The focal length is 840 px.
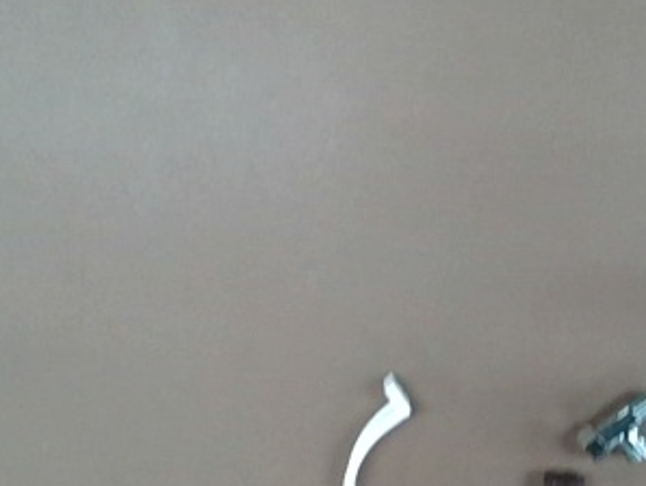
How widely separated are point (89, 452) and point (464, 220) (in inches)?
13.07

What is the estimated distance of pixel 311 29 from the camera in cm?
60.1

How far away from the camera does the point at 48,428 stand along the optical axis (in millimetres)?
651

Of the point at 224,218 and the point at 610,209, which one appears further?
the point at 224,218

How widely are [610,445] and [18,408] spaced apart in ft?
1.444

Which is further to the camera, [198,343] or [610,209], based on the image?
[198,343]

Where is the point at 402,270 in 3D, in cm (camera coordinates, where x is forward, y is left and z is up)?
(60.3, -5.8, -2.0)

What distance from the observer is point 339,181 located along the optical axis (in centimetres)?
60.5

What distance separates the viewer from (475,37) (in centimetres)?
58.4

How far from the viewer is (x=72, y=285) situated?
0.639 metres

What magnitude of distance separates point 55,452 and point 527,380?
0.361 meters

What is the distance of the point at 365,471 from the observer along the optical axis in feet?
2.025

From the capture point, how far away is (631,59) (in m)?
0.570

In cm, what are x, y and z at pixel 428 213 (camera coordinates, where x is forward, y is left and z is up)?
(59.8, -7.6, 2.0)

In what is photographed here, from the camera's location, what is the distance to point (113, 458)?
64.5cm

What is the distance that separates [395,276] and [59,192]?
0.827ft

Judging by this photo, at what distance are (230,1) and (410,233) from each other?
0.205m

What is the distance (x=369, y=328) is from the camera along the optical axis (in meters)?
0.610

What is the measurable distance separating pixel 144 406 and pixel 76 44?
10.48 inches

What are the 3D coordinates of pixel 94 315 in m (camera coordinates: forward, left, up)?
(0.639, 0.167, -0.055)
